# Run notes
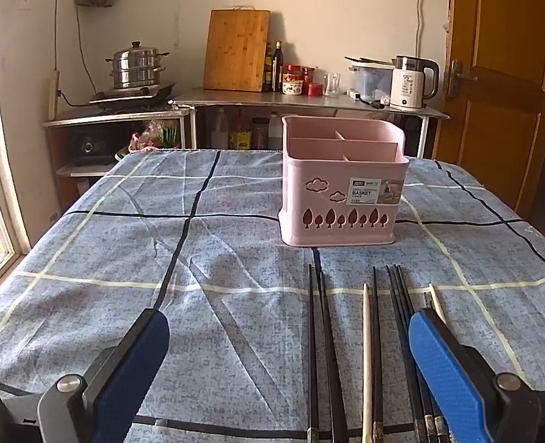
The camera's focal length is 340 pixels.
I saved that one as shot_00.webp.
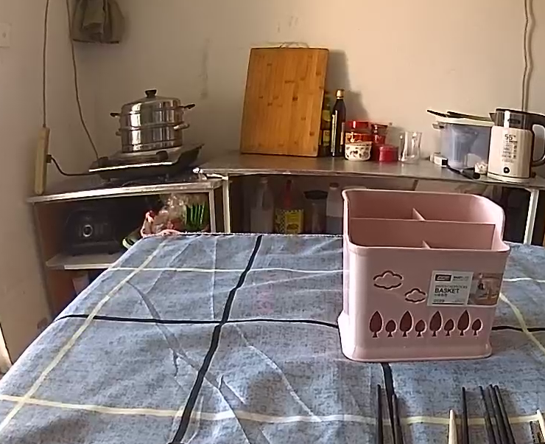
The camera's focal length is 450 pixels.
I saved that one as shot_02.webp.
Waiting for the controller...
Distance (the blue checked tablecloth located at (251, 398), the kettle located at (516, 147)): 128.4 cm
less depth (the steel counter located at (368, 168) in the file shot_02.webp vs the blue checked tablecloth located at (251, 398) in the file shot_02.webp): the blue checked tablecloth
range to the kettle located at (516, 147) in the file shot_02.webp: 128.3 cm
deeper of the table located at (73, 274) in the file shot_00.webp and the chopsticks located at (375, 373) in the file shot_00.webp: the table
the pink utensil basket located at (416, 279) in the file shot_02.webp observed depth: 37.5 cm
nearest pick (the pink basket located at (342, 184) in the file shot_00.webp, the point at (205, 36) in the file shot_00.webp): the pink basket located at (342, 184) in the file shot_00.webp
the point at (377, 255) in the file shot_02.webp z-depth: 37.2 cm
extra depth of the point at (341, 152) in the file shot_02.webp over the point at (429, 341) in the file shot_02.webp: 137.0 cm
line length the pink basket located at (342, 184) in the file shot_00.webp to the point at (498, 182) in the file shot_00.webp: 167.2 cm
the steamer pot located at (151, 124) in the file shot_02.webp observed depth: 155.5 cm
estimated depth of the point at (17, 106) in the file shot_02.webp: 138.0 cm
